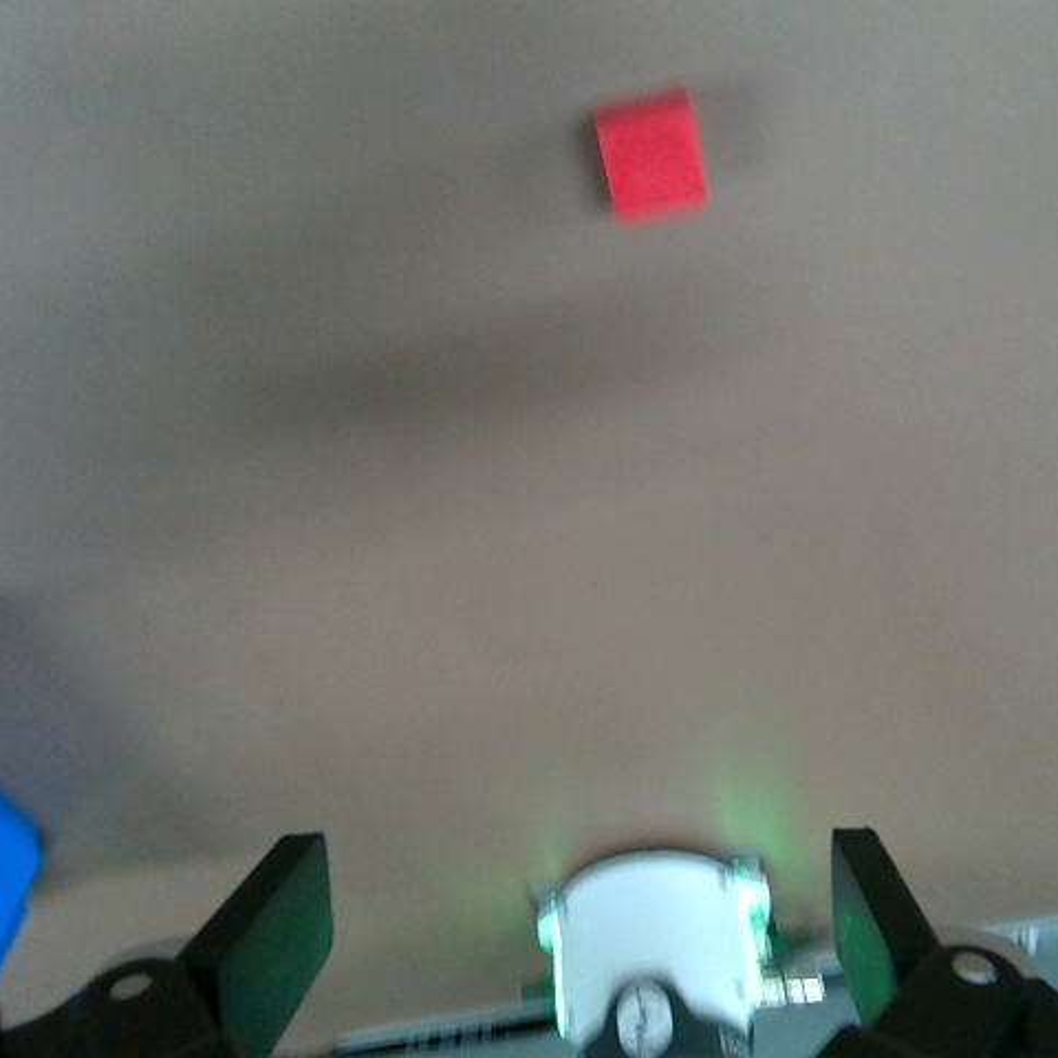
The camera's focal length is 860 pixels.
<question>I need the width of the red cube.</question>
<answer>3.5 centimetres</answer>
